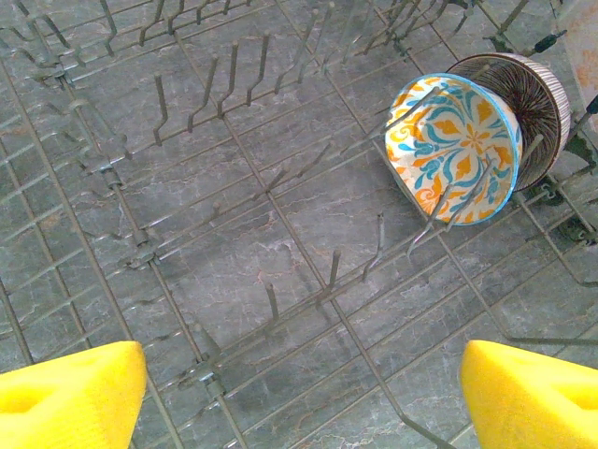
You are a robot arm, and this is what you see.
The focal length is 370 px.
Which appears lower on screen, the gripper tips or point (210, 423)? Point (210, 423)
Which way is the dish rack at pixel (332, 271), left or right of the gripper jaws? Right
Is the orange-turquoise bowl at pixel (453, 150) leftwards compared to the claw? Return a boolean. False
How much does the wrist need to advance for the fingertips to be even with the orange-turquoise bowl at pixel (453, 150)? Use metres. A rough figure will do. 0.25 metres
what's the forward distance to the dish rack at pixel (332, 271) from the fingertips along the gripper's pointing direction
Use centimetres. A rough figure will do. 20 centimetres
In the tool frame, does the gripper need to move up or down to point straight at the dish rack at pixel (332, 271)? Down
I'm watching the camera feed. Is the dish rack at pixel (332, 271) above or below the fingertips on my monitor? Above
